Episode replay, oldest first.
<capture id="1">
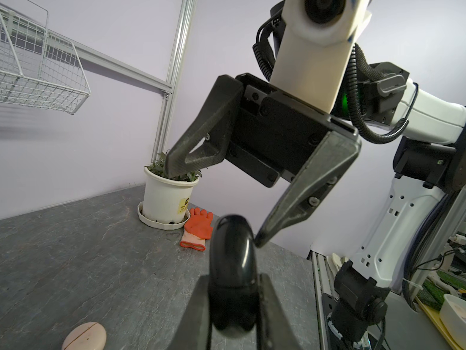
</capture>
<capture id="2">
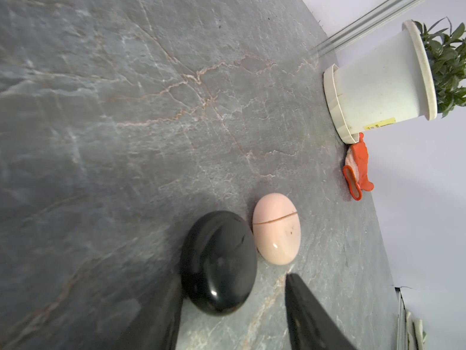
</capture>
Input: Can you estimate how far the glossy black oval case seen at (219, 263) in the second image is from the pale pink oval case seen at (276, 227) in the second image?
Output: 6.0 cm
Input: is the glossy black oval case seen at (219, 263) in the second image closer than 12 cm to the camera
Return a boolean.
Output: True
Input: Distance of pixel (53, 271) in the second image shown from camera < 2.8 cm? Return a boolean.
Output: False
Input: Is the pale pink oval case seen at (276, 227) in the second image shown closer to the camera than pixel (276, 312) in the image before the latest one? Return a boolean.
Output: False
